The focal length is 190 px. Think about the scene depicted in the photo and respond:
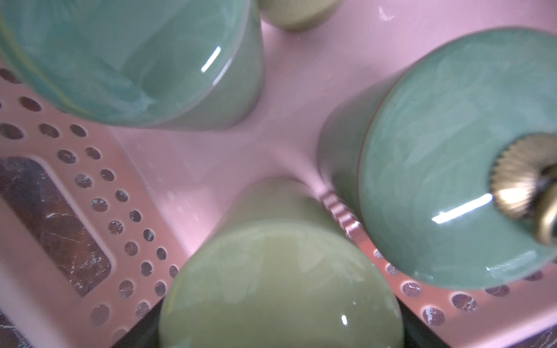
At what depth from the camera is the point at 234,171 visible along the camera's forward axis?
0.147 meters

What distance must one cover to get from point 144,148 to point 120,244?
63 mm

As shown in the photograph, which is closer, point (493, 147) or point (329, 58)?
point (493, 147)

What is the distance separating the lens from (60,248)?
0.161 metres

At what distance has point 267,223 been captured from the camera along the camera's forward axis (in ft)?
0.203

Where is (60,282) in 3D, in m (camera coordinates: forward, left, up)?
(0.084, 0.094, -0.044)

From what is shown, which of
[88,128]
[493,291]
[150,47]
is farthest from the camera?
[88,128]

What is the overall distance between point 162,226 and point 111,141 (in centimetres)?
6.8

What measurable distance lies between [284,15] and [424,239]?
0.409ft

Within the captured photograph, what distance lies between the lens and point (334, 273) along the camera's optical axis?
0.192 ft

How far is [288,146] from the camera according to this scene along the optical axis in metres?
0.143

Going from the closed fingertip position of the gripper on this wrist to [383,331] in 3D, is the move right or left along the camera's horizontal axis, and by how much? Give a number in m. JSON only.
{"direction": "right", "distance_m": 0.032}

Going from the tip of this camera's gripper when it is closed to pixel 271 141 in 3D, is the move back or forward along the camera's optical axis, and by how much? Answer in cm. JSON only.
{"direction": "forward", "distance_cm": 4.8}

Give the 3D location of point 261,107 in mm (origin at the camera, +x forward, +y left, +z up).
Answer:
(138, 12, 44)

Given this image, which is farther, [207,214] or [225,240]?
[207,214]

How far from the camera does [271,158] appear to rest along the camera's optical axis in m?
0.145

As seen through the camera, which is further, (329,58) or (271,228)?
(329,58)

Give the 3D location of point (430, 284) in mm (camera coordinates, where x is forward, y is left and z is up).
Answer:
(68, -53, -36)

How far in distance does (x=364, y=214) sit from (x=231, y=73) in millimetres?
62

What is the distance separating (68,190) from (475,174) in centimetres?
17.2

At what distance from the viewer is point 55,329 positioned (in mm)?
77

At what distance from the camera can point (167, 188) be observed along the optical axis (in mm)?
148

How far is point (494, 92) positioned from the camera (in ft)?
0.167

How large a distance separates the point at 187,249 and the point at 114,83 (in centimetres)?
13.5

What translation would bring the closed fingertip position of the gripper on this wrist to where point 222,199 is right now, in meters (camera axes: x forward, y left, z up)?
(0.055, 0.043, 0.031)

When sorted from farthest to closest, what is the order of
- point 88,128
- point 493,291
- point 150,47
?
point 88,128, point 493,291, point 150,47

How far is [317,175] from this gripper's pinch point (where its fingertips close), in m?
0.077
